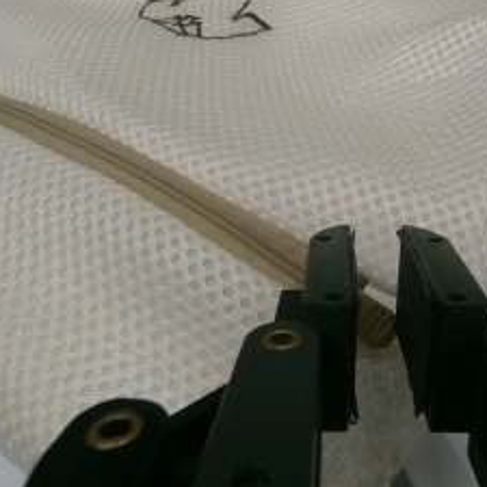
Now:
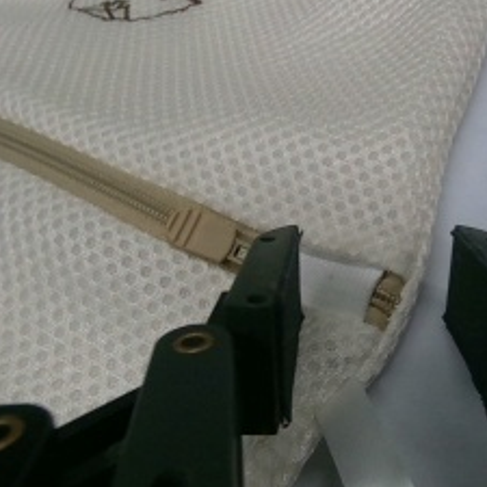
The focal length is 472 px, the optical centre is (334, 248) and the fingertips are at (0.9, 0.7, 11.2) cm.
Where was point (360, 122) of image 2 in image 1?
[438, 174]
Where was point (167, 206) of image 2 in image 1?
[251, 228]
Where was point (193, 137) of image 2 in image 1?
[279, 166]
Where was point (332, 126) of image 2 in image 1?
[412, 175]
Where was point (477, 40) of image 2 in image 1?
out of view
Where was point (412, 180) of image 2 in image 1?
[486, 235]
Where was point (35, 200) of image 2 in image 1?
[123, 211]
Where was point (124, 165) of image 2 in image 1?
[210, 184]
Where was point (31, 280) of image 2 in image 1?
[115, 289]
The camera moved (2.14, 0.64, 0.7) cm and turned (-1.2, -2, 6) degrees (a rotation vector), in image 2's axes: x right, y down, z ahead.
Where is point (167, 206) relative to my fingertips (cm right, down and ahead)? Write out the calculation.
In image 1: (251, 228)
Lens distortion: small
With the camera's turn undone = (251, 228) rotated by (1.2, 2, -6) degrees = (266, 226)
Parallax in x = 266 - 167 = 99 px
Pixels from centre = 266 - 334 = -68 px
Depth = (focal length * move right - pixels from centre * move ahead) / parallax = (472 * 2.14 - (-68) * 0.7) / 99 = (1010.08 - (-47.6)) / 99 = 1057.68 / 99 = 10.7 cm
Right of the camera = (x - centre x) * depth / focal length = (167 - 334) * 10.7 / 472 = -3.8 cm
Down from the camera = (y - centre y) * depth / focal length = (206 - 248) * 10.7 / 472 = -1.0 cm
Offset = (right, down, depth) - fingertips = (-3.8, -1.0, 10.7) - (0.9, 0.7, 11.2) = (-4.7, -1.7, -0.5) cm
Would closing now pinch that exact spot? maybe
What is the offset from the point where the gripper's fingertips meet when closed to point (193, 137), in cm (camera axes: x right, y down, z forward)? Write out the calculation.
In image 1: (279, 166)
Lens distortion: small
With the camera's turn undone = (279, 166) rotated by (1.2, 2, -6) degrees = (287, 161)
Parallax in x = 287 - 193 = 94 px
Pixels from centre = 287 - 334 = -47 px
Depth = (focal length * move right - pixels from centre * move ahead) / parallax = (472 * 2.14 - (-47) * 0.7) / 94 = (1010.08 - (-32.9)) / 94 = 1042.98 / 94 = 11.1 cm
Right of the camera = (x - centre x) * depth / focal length = (193 - 334) * 11.1 / 472 = -3.3 cm
Down from the camera = (y - centre y) * depth / focal length = (137 - 248) * 11.1 / 472 = -2.6 cm
Offset = (right, down, depth) - fingertips = (-3.3, -2.6, 11.1) - (0.9, 0.7, 11.2) = (-4.2, -3.3, -0.1) cm
Would closing now pinch that exact spot? no
